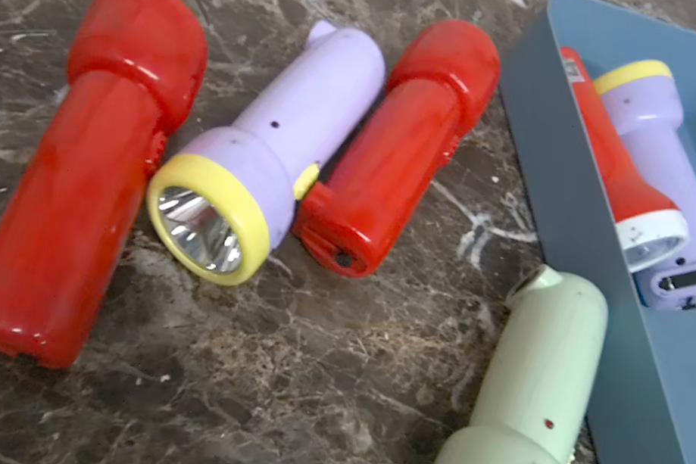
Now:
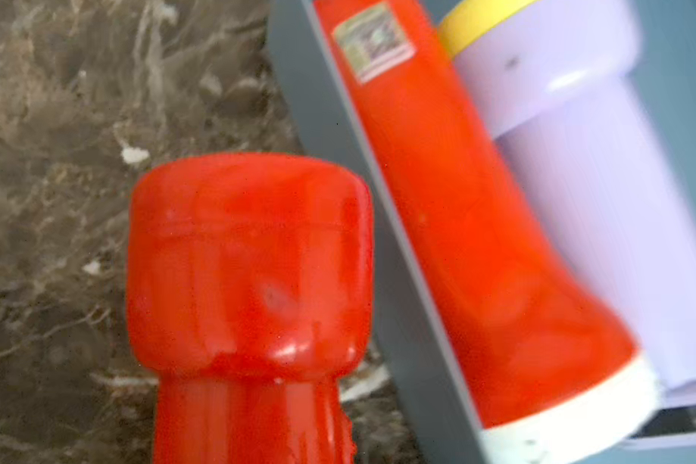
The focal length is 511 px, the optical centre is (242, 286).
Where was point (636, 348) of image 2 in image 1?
[681, 212]
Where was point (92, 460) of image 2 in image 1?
hidden
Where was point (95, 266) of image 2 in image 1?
hidden
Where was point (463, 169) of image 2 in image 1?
[604, 129]
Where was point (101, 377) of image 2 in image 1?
hidden
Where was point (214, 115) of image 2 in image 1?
hidden
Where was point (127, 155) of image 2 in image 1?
hidden
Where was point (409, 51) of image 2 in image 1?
[583, 79]
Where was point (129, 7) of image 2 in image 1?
hidden
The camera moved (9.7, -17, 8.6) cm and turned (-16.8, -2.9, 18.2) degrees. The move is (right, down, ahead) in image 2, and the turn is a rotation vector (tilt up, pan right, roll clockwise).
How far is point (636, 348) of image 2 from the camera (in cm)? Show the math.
In image 1: (681, 212)
Lens distortion: small
Without the rotation = (681, 212) rotated by (16.8, 2.9, -18.2) degrees = (715, -131)
Disparity in y = -131 − 348 = -479 px
Pixels from centre = -131 − 286 = -417 px
Depth = (focal length × move down − pixels from centre × move ahead) ÷ disparity = (511 × (-17) − (-417) × 8.6) ÷ (-479) = (-8687 − (-3586.2)) ÷ (-479) = -5100.8 ÷ (-479) = 10.6 cm
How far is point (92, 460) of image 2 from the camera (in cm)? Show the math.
In image 1: hidden, so can't triangulate
Estimated depth ≈ 12.8 cm
